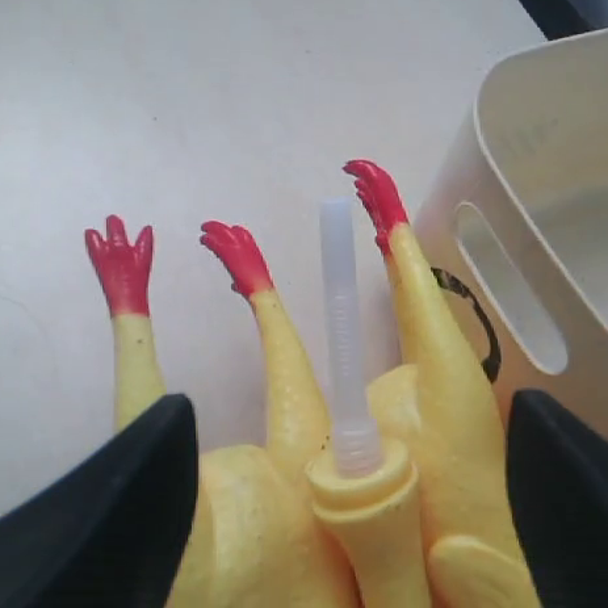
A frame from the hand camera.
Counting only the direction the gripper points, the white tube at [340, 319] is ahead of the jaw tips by 0.107 metres.
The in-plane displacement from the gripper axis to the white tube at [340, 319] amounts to 0.003 metres to the left and 0.026 metres down.
